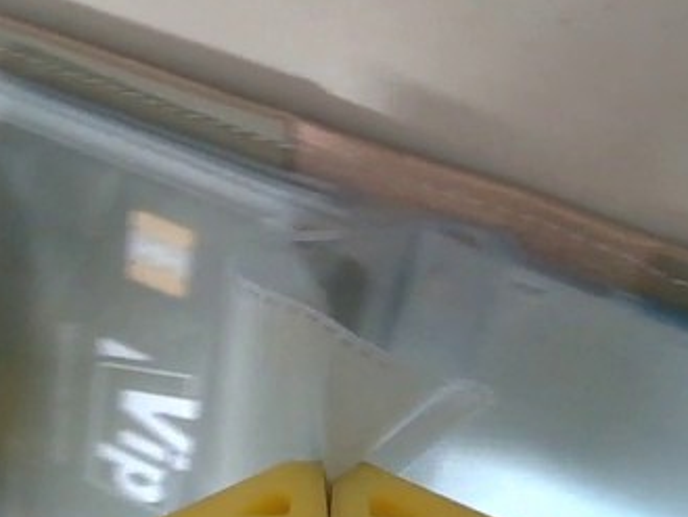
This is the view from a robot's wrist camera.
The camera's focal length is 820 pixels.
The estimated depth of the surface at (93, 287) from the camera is 121 mm.
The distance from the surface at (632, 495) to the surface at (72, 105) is 88 mm.
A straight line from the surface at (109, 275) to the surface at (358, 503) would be 56 mm long.
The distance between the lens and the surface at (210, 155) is 104 mm.
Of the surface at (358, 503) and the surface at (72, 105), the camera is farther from the surface at (72, 105).
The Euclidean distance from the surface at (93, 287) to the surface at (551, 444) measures 68 mm.
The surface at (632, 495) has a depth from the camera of 104 mm.
